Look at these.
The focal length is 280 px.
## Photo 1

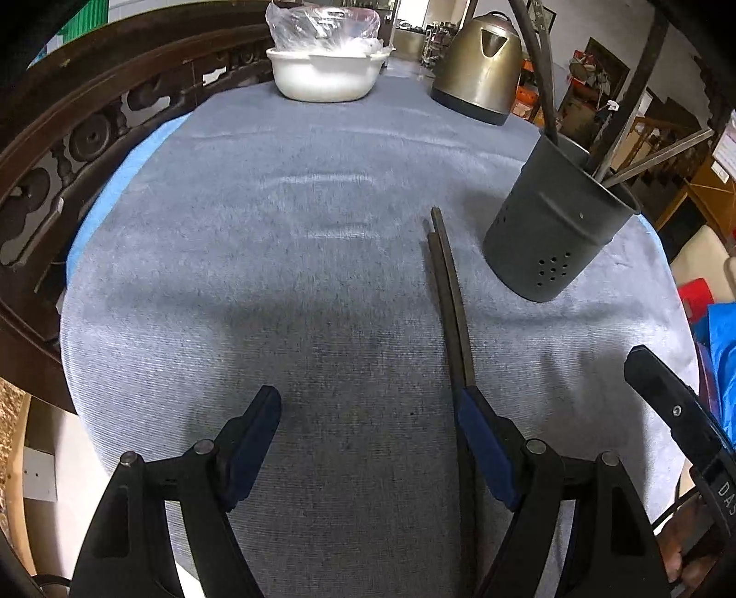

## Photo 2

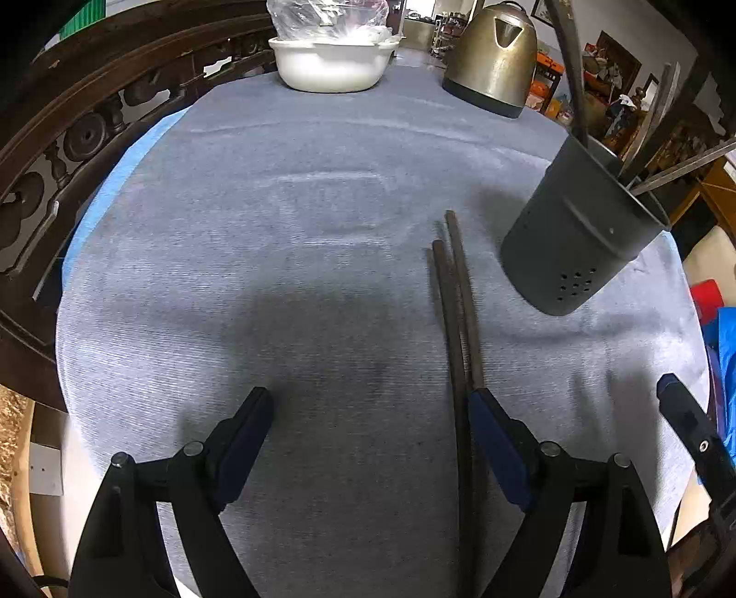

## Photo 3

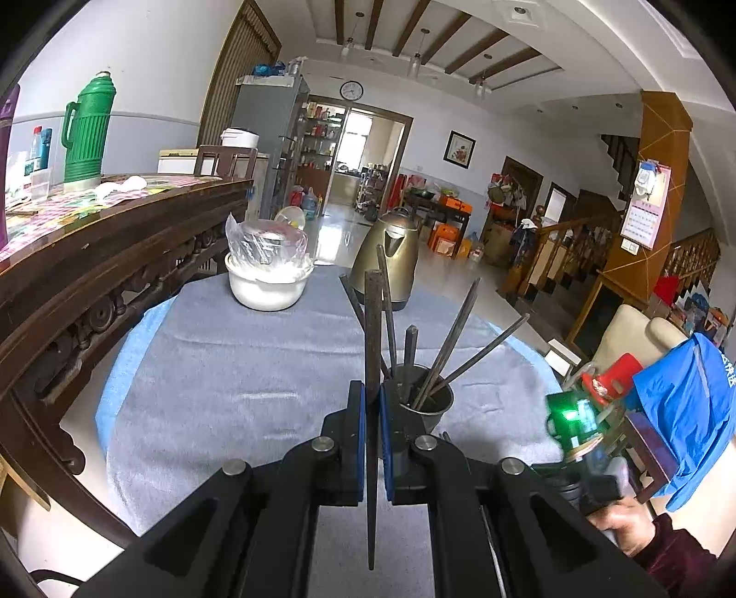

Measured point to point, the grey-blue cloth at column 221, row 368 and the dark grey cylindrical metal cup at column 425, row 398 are 286 mm apart.
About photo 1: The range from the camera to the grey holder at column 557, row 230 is 128 mm.
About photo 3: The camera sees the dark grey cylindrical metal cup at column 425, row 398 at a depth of 312 mm.
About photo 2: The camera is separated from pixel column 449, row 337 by 141 mm.
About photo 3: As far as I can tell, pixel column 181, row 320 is 424 mm from the camera.
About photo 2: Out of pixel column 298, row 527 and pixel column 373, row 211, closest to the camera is pixel column 298, row 527.
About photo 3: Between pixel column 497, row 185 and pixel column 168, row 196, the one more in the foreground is pixel column 168, row 196.
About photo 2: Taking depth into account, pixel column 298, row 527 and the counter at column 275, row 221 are 170 mm apart.
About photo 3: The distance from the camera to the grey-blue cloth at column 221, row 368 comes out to 369 mm.
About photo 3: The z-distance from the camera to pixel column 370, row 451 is 120 mm.
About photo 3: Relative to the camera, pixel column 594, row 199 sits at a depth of 3927 mm.
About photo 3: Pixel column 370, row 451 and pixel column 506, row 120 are 5579 mm apart.
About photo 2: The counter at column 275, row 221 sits 167 mm from the camera.
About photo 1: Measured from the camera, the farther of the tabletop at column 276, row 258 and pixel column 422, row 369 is the tabletop at column 276, row 258.
